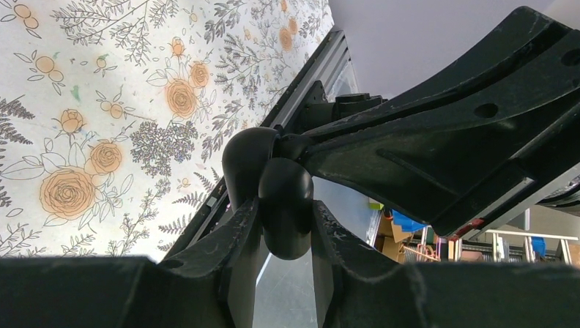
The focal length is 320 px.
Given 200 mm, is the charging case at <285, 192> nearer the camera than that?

yes

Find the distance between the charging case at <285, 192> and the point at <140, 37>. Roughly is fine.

approx. 264 mm

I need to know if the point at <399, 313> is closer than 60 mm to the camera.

yes

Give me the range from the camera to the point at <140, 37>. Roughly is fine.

approx. 302 mm

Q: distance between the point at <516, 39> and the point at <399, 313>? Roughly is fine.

approx. 148 mm

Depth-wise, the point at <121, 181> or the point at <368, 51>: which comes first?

the point at <121, 181>

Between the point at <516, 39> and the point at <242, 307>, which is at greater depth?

the point at <516, 39>

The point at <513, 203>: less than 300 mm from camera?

yes

